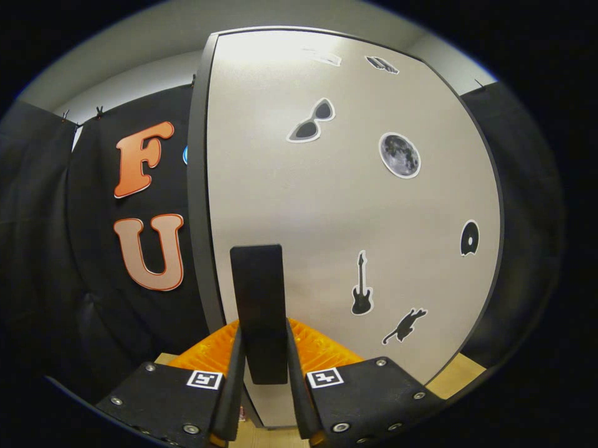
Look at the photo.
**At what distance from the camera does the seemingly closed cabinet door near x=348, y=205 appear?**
15.4 cm from the camera.

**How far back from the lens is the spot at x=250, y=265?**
That's 11.0 cm.

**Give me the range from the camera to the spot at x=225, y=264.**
Maybe 14.7 cm.

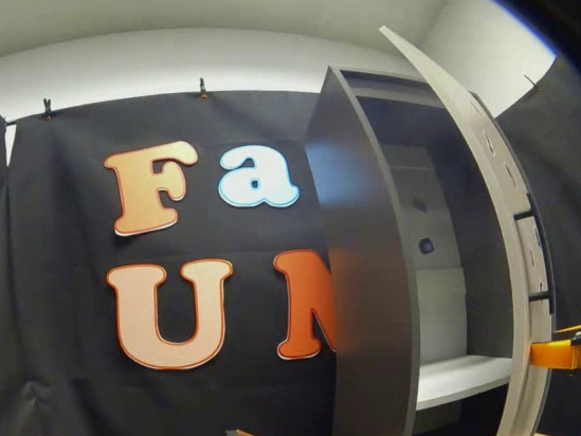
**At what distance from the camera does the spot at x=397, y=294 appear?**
49.3 cm from the camera.

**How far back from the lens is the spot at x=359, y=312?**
That's 63.5 cm.

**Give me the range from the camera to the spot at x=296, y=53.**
Maybe 211.7 cm.

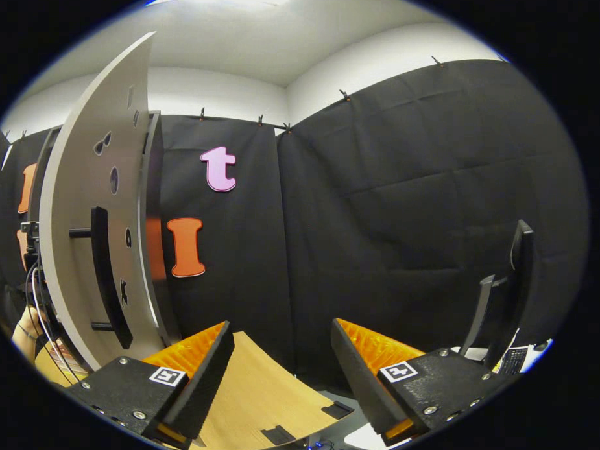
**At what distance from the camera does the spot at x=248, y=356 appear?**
68.0 cm from the camera.

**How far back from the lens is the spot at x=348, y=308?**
That's 88.1 cm.

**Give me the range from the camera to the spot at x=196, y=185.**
Maybe 99.1 cm.

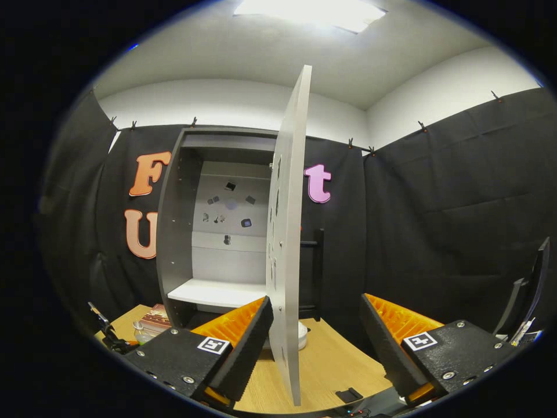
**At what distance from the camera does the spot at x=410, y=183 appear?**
91.2 cm from the camera.

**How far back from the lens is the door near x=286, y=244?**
That's 19.3 cm.

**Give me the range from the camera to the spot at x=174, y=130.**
Maybe 108.6 cm.

